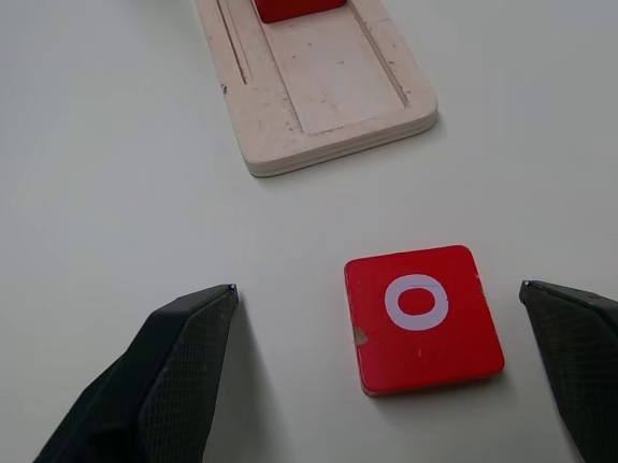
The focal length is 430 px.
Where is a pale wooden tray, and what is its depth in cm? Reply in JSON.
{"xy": [328, 85], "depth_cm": 12.9}
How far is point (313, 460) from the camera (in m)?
0.09
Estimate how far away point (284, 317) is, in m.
0.10
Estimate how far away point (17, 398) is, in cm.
9.5
